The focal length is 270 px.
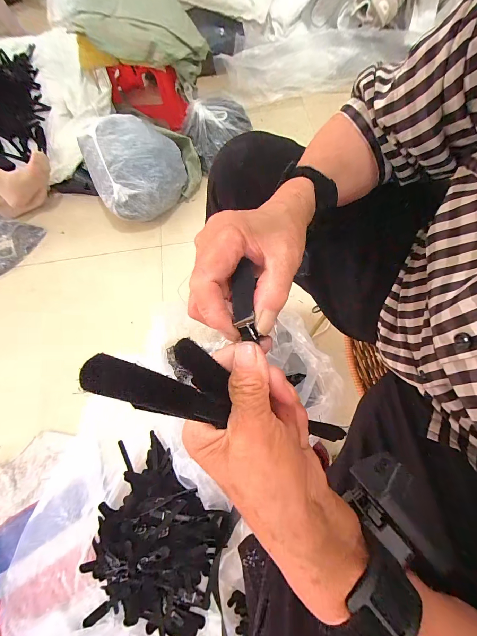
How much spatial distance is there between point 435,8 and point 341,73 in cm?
38.0

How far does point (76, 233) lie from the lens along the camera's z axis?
905 mm

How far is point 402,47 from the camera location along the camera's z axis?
3.390 ft

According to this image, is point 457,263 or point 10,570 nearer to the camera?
point 457,263

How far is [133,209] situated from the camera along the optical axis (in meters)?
0.815

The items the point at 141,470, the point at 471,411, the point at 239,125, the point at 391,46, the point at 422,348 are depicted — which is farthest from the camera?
the point at 391,46

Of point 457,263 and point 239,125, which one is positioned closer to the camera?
point 457,263

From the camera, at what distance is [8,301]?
77.9 cm

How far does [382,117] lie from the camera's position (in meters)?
0.243

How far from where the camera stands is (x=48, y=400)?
2.301 feet

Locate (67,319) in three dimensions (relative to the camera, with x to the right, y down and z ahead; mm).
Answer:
(-485, 3, 758)

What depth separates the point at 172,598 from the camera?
482 millimetres

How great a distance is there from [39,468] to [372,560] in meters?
0.763

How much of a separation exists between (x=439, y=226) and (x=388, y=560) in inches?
9.95

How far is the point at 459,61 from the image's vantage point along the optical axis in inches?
7.27

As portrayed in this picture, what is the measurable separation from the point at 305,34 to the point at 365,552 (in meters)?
1.580

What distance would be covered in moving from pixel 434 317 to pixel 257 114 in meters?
1.235

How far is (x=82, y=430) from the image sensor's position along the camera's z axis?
0.666 meters

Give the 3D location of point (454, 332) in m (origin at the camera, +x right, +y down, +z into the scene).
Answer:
(0.156, 0.010, 0.193)

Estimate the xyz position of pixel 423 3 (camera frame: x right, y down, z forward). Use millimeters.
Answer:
(686, -1169, 995)

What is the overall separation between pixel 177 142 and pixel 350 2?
83.8 centimetres

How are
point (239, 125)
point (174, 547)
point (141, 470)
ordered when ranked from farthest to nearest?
1. point (239, 125)
2. point (141, 470)
3. point (174, 547)

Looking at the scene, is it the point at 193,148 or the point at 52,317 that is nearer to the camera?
the point at 52,317
